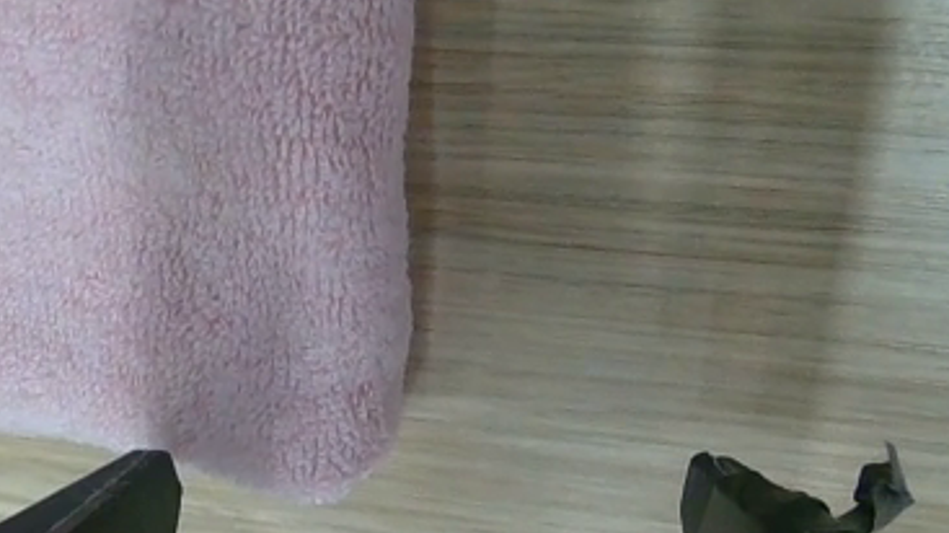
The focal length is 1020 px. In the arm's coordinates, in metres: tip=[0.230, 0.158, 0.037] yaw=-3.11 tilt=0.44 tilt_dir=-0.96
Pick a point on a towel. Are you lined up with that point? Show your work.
Towel: at (11, 32)
Spot straight below the gripper: (467, 384)
Gap right in the picture ≈ -0.064 m
Gap up in the picture ≈ 0.058 m
Picture right, in the arm's axes = (cos(yaw), sin(yaw)) = (cos(-3.11), sin(-3.11)) = (-1.000, -0.032)
Picture up, in the arm's axes = (-sin(yaw), cos(yaw)) = (0.032, -1.000)
Move = gap right × picture right + gap up × picture up = -0.064 × (-1.000, -0.032) + 0.058 × (0.032, -1.000) = (0.066, -0.056) m
Target = tip + move = (0.230, 0.158) + (0.066, -0.056) = (0.296, 0.102) m
Length of the move = √(0.066² + (-0.056)²) = 0.087 m
Lined up (within 0.02 m)? 0.087 ≥ 0.02, so no
